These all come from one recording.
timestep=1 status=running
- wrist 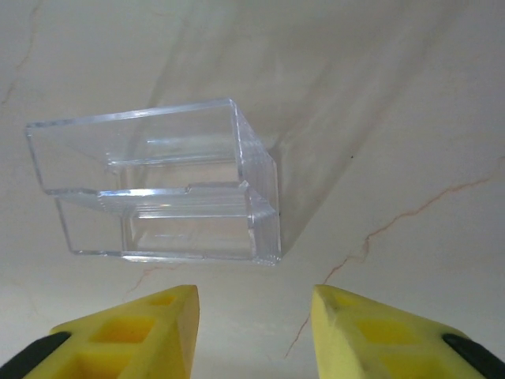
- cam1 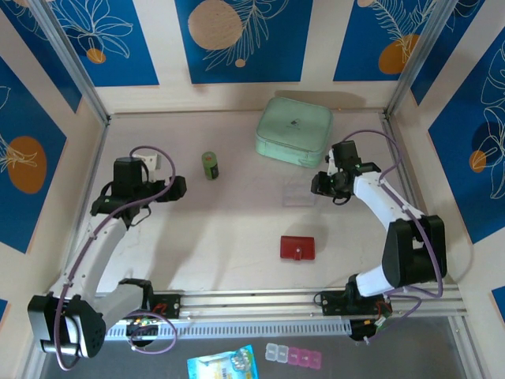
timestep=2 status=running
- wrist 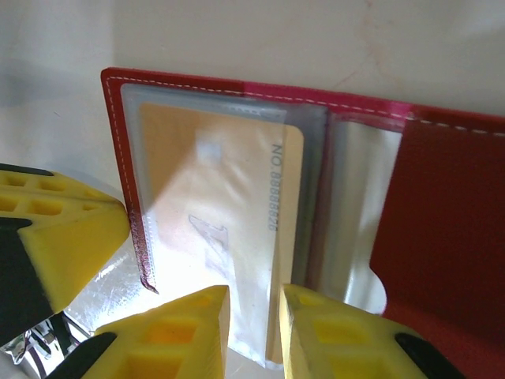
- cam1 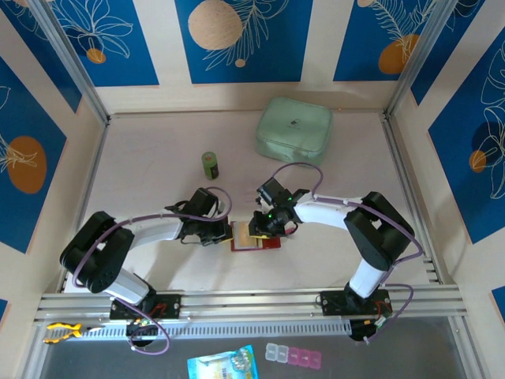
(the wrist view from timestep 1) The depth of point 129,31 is 18.9 centimeters.
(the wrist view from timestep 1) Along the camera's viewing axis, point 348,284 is 16.8 centimeters out.
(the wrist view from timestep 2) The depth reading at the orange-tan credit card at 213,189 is 10.3 centimeters.
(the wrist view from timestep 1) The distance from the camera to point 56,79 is 20.8 centimeters.
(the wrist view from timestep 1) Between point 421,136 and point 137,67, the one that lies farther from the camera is point 137,67.
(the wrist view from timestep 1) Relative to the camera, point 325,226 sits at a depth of 16.8 centimeters.
